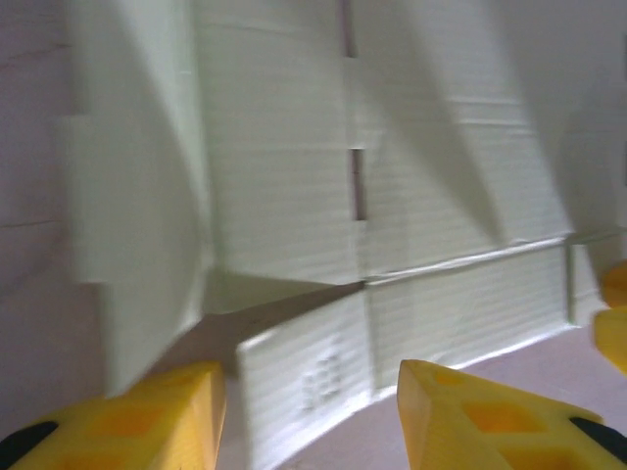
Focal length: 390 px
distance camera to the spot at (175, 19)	3.3 inches.
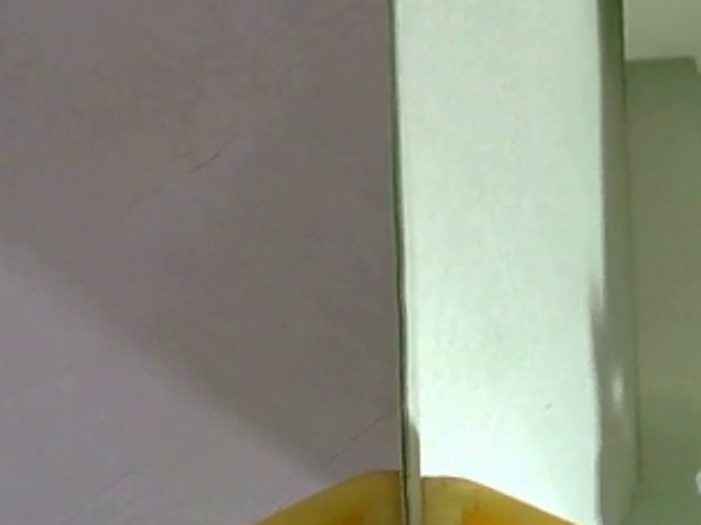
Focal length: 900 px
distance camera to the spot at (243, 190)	9.2 inches.
